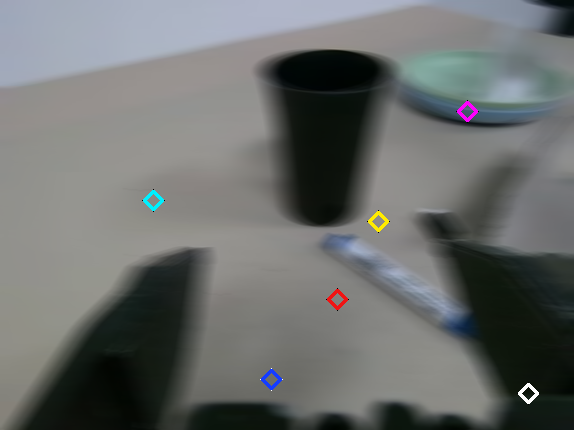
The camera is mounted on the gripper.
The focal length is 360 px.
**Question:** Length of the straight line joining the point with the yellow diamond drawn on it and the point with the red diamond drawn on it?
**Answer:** 8.2 cm.

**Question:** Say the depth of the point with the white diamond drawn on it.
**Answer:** 6.8 cm.

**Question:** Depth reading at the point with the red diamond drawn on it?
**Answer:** 23.6 cm.

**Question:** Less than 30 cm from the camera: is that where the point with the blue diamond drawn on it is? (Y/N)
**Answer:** Y.

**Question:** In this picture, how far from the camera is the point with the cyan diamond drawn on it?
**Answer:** 30.9 cm.

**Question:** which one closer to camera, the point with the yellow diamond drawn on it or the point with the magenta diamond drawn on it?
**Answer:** The point with the yellow diamond drawn on it.

